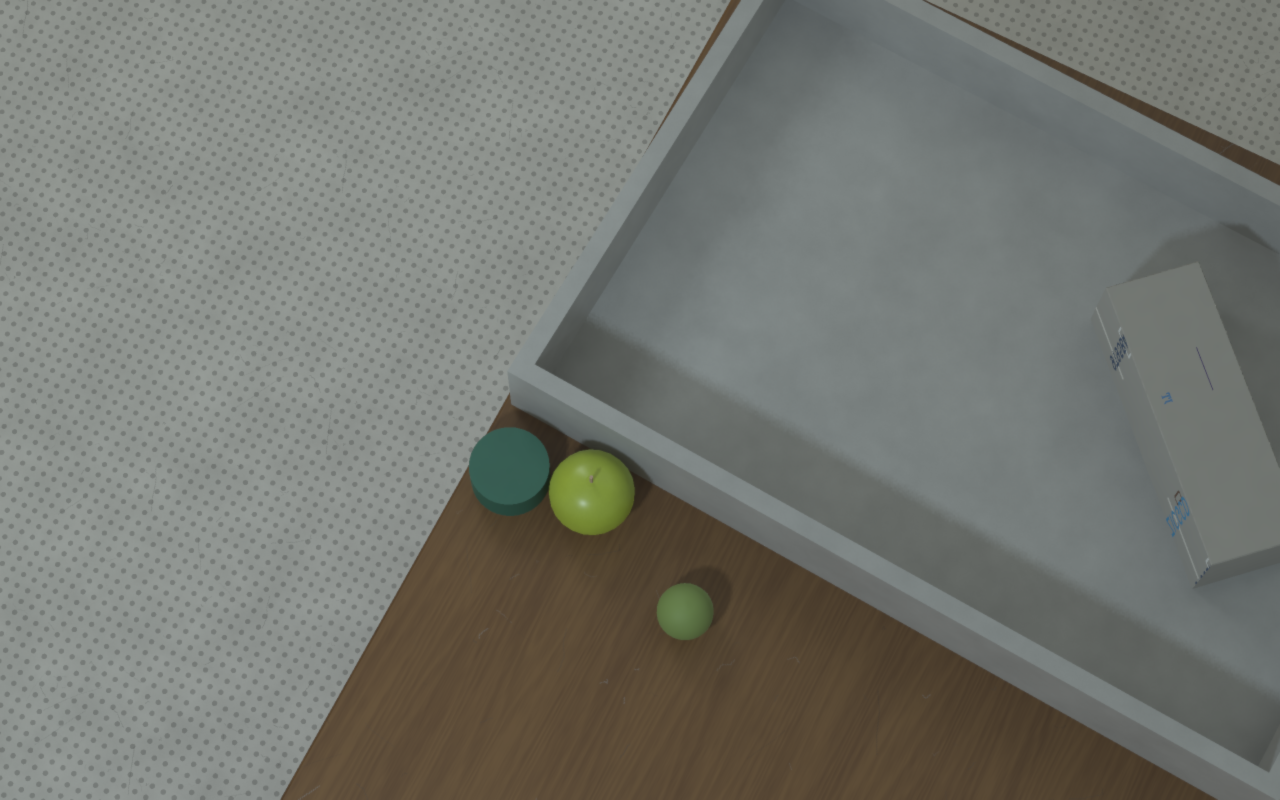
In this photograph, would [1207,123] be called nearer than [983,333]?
No

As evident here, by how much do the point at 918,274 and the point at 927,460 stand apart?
0.470 ft

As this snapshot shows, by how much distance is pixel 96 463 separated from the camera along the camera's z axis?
8.644ft

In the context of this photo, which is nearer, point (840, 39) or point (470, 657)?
point (470, 657)

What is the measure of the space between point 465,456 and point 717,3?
555mm

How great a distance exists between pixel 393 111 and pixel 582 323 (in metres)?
0.85

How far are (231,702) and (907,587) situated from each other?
0.94m

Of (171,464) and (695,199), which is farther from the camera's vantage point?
(171,464)

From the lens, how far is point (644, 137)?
2.75m

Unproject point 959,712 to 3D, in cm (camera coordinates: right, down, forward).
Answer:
(22.4, 21.9, 188.0)

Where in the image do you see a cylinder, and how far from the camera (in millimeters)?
(509, 471), 1901 millimeters

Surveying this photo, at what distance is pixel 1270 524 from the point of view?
1.85 metres

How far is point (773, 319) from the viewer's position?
1.97m

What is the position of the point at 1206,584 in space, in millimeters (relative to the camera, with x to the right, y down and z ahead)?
(403, 131, 1905)

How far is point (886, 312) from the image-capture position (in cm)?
196.9

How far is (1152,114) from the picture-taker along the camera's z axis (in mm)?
2023

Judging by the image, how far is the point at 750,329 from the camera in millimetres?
1964

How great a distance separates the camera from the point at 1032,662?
5.953 ft
